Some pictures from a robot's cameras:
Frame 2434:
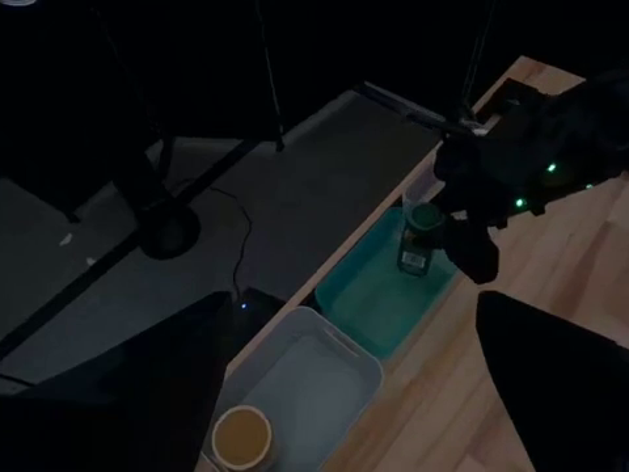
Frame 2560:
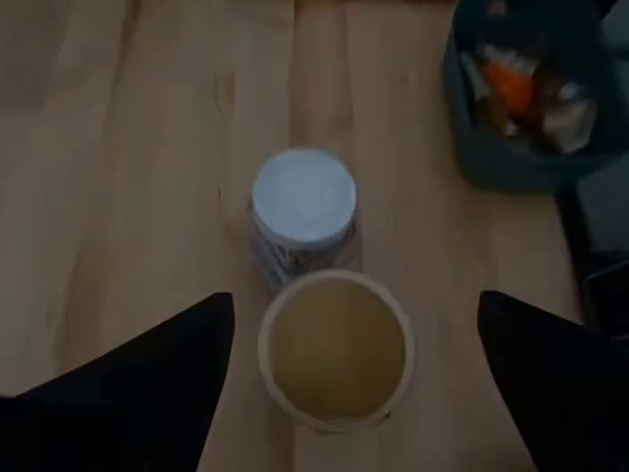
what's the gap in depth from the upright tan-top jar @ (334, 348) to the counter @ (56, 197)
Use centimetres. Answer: 13.0 cm.
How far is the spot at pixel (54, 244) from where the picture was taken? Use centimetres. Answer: 27.5 cm.
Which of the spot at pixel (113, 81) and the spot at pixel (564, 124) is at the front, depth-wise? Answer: The spot at pixel (564, 124).
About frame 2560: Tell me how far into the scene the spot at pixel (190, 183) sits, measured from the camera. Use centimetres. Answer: 29.9 cm.
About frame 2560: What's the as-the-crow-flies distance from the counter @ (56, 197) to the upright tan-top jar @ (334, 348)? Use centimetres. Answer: 23.4 cm.
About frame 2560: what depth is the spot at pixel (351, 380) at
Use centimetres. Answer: 15.3 cm.
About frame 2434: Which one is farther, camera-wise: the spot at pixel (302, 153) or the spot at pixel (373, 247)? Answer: The spot at pixel (302, 153).
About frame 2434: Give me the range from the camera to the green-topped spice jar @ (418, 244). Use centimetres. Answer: 52.0 cm.
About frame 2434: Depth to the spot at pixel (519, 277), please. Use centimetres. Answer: 60.3 cm.
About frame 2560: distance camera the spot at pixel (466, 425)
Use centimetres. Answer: 25.2 cm.
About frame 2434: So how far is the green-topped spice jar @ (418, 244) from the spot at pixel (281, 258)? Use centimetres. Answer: 116.4 cm.
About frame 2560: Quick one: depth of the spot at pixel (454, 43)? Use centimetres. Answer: 31.6 cm.
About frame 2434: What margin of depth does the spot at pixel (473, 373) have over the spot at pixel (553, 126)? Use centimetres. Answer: 20.4 cm.
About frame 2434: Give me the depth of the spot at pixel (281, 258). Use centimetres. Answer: 165.4 cm.
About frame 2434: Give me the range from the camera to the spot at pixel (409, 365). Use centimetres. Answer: 54.8 cm.
